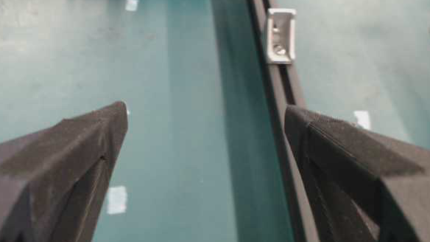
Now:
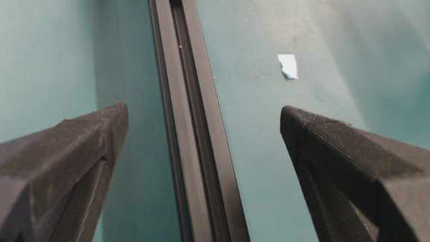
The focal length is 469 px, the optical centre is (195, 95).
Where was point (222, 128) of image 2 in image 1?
hidden
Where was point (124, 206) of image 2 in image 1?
[251, 210]
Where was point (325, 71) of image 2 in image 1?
[392, 124]
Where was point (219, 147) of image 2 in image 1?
hidden
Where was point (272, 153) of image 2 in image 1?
hidden
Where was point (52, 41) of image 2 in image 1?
[195, 98]
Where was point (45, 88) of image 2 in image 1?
[193, 130]
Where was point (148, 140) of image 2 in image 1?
[264, 168]
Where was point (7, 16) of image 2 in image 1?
[163, 80]
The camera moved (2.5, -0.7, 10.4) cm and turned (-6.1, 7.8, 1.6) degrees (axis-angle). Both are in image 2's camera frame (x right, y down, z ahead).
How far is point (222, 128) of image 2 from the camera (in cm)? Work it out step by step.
Match in image 1: hidden, so can't triangulate
Depth ≈ 18.1 cm
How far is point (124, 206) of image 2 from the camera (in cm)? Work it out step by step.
Match in image 1: (251, 210)
Lens distortion: small
Without the rotation = (251, 210) rotated by (6.1, -7.8, -1.6) degrees = (189, 157)
Parallax in x = 189 - 124 = 65 px
Pixels from centre = 189 - 195 = -6 px
Depth = (focal length × move right - pixels from centre × move ahead) / parallax = (469 × 2.5 - (-6) × 10.4) / 65 = (1172.5 - (-62.4)) / 65 = 1234.9 / 65 = 19.0 cm
